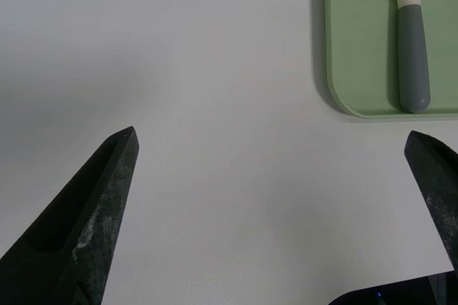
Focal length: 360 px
To tow the peeler handle further from the centre of the photo, which side of it should the rope be tied to, left or right? right
If a pan meant to centre the peeler handle went the wrong way, which edge of the view would the peeler handle drift toward, right or left? right
